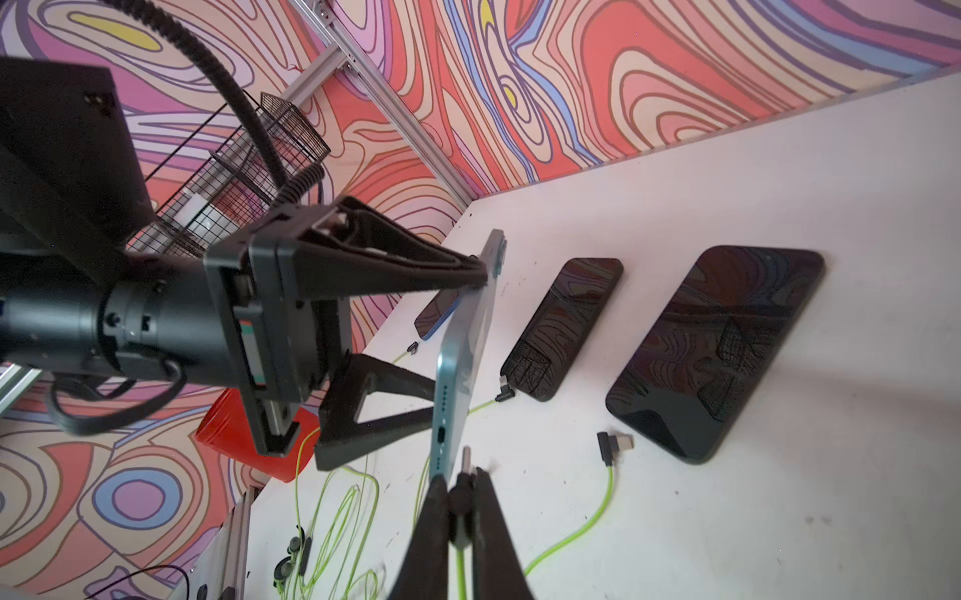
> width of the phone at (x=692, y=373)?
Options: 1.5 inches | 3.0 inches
3.0 inches
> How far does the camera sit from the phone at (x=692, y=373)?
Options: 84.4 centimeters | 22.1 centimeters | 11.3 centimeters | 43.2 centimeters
22.1 centimeters
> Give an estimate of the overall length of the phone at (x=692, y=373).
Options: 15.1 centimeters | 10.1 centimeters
15.1 centimeters
